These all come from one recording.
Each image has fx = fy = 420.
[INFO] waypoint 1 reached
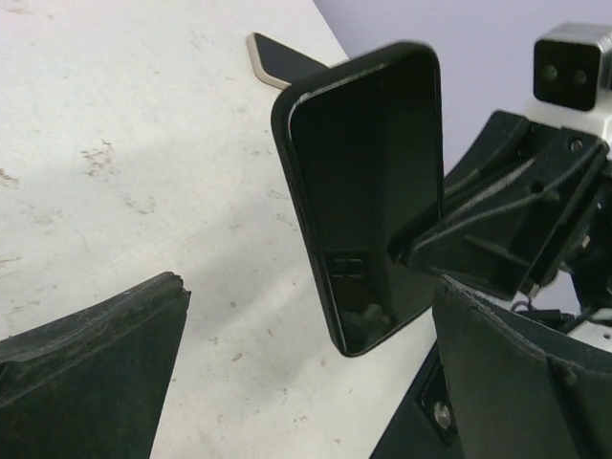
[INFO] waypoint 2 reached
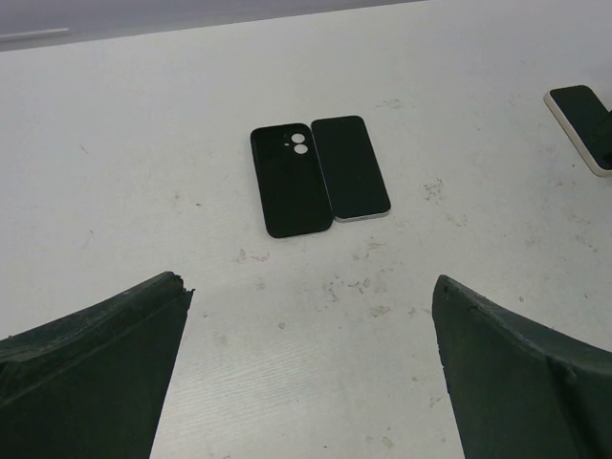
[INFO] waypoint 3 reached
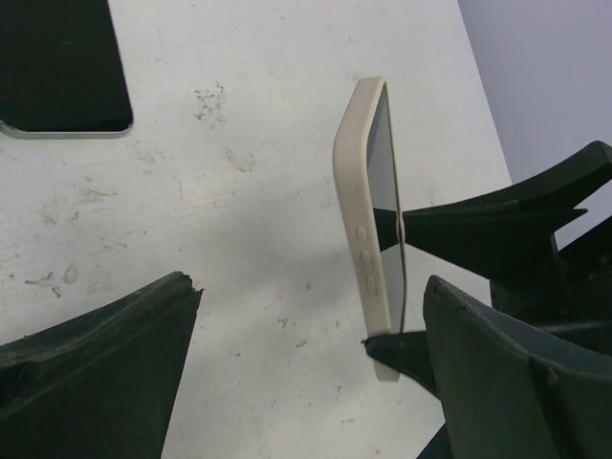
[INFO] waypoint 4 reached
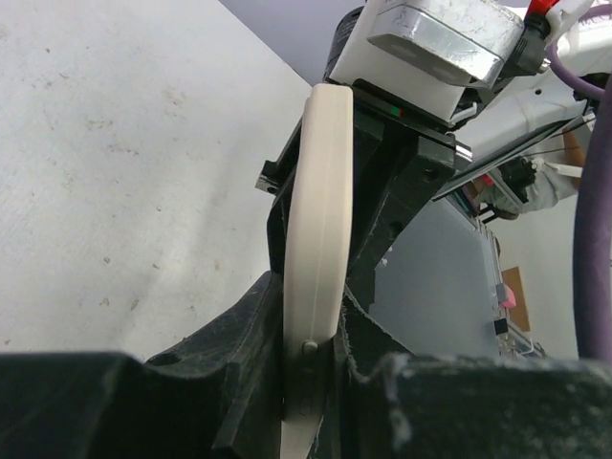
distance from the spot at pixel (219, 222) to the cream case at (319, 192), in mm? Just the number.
388
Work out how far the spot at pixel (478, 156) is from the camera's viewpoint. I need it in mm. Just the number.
474
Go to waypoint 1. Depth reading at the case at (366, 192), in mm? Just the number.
174
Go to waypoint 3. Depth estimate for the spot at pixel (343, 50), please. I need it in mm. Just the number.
423
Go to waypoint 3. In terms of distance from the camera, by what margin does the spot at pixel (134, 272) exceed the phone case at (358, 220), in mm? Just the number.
94
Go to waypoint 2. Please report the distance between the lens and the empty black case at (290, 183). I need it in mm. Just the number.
487
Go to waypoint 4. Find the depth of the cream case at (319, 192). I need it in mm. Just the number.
84
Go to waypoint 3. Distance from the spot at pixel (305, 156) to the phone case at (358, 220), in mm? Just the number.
215
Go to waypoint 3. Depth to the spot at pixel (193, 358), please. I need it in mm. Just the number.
260
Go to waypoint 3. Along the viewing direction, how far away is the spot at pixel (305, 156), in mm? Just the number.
358
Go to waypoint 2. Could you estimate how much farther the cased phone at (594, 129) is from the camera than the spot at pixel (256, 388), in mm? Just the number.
153
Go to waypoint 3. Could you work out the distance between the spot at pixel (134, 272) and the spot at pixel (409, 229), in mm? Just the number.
164
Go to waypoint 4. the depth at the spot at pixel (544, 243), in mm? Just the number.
2697
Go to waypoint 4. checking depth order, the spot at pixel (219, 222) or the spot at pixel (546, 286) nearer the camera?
spot at pixel (219, 222)
